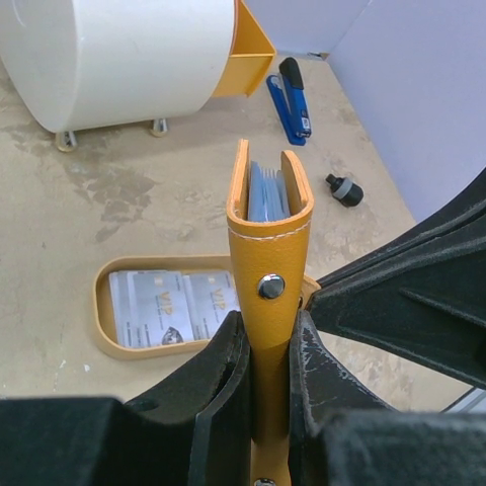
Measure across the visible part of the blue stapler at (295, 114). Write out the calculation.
Actual size ≈ 14.3 cm
Opposite edges: (279, 66), (305, 142)
Apparent size = sqrt((305 - 279)^2 + (142 - 66)^2) = 80 px
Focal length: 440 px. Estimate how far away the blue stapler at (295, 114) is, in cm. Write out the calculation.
Depth = focal length * actual size / apparent size = 440 * 14.3 / 80 = 78.7 cm
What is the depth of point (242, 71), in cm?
52.9
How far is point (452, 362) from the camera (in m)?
0.167
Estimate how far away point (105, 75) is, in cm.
39.9
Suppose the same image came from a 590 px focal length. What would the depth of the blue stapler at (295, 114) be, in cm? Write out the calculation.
Depth = focal length * actual size / apparent size = 590 * 14.3 / 80 = 105.5 cm
